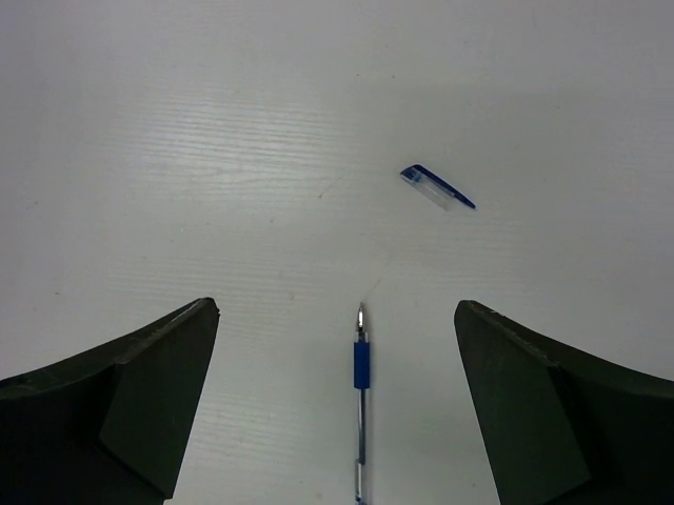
<question>What's the z-distance of the cap near x=437, y=187 from the camera? A rough figure will do. Don't use digits.</question>
<answer>Twenty-six centimetres</answer>
<question>Estimate how far the blue pen near x=361, y=368 lies from the surface at x=625, y=29 in the physical scene. A rough figure will do. Don't use digits.</question>
<answer>Twenty-seven centimetres</answer>
<question>Looking at this photo, what's the depth of the blue pen near x=361, y=368? A rough figure will do. Don't use digits.</question>
<answer>Twenty-six centimetres</answer>
<question>What's the camera depth reading for the surface at x=398, y=464? A rough figure will do. Don't use digits.</question>
<answer>Twenty-six centimetres</answer>
<question>What's the camera's distance to the surface at x=325, y=487? A rough figure will do. Don't use digits.</question>
<answer>Twenty-six centimetres</answer>
<question>farther from camera: the surface at x=625, y=29 or the surface at x=606, y=424?</question>
<answer>The surface at x=625, y=29</answer>
